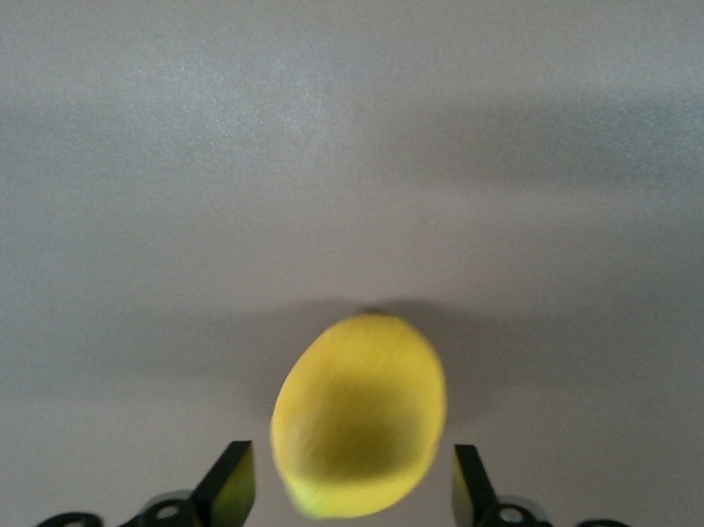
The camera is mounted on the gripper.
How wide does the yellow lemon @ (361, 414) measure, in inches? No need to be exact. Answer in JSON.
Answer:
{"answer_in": 3}
